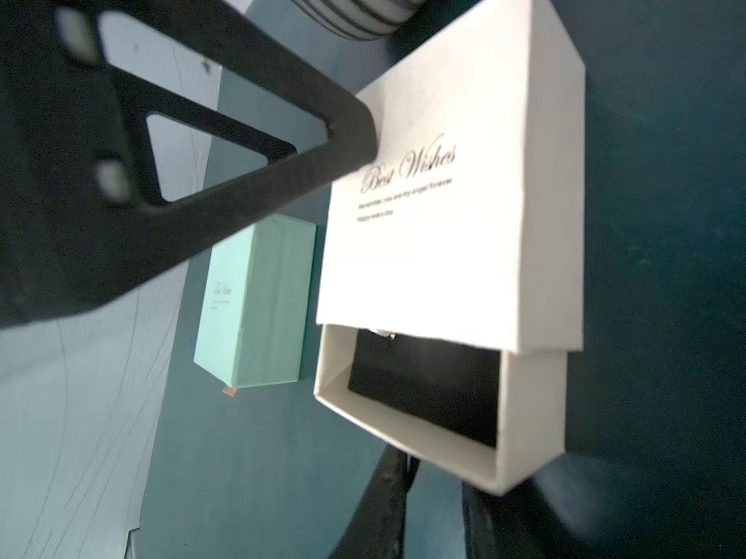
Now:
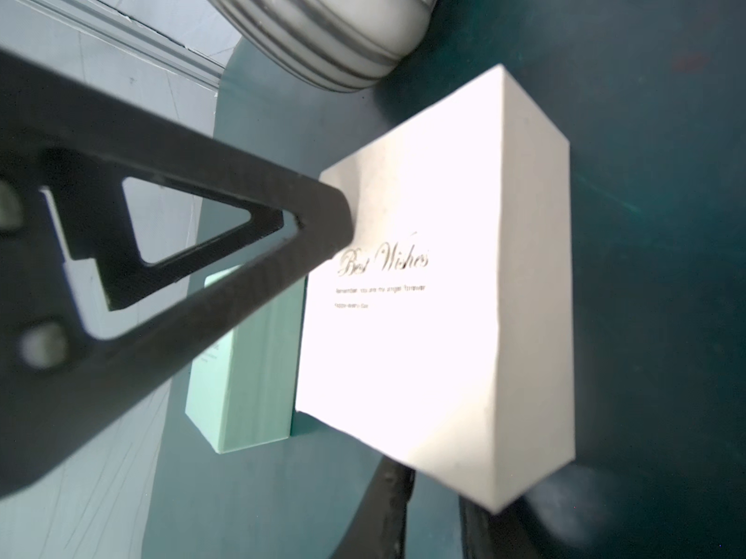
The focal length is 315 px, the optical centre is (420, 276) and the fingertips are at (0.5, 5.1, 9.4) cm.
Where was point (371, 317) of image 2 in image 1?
[395, 222]
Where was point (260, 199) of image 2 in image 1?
[297, 97]
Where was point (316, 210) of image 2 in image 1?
[346, 117]
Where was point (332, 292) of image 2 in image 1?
[354, 210]
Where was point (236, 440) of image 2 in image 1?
[247, 378]
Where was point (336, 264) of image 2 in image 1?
[359, 182]
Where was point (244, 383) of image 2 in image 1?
[256, 324]
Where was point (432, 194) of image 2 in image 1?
[460, 99]
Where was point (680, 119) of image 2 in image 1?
[690, 36]
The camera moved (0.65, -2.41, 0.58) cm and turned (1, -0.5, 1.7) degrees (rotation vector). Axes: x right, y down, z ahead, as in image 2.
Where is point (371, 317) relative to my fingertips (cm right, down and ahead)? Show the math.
Same point in image 1: (395, 222)
Lens distortion: small
With the camera's turn undone = (395, 222) rotated by (-1, 0.5, -1.7) degrees = (396, 228)
Disparity in y = 228 - 317 = -89 px
Pixels from centre = 228 - 276 = -48 px
Depth = (focal length · move down - pixels from centre · move ahead) / disparity = (315 · (-2.41) - (-48) · 0.58) / (-89) = (-759.15 - (-27.84)) / (-89) = -731.31 / (-89) = 8.2 cm
Right of the camera = (x - centre x) · depth / focal length = (371 - 420) · 8.2 / 315 = -1.3 cm
Down from the camera = (y - centre y) · depth / focal length = (317 - 276) · 8.2 / 315 = 1.1 cm
Offset = (right, down, depth) - fingertips = (-1.3, 1.1, 8.2) - (0.5, 5.1, 9.4) = (-1.8, -4.0, -1.2) cm
Between the fingers? no
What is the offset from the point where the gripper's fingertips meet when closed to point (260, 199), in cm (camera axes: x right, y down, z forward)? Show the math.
Same point in image 1: (297, 97)
Lens distortion: small, but non-square pixels can throw off triangulation
Depth ≈ 7.8 cm
Right of the camera = (x - centre x) · depth / focal length = (260 - 420) · 7.8 / 315 = -4.0 cm
Down from the camera = (y - centre y) · depth / focal length = (199 - 276) · 7.8 / 315 = -1.9 cm
Offset = (right, down, depth) - fingertips = (-4.0, -1.9, 7.8) - (0.5, 5.1, 9.4) = (-4.5, -7.0, -1.6) cm
Between the fingers? no
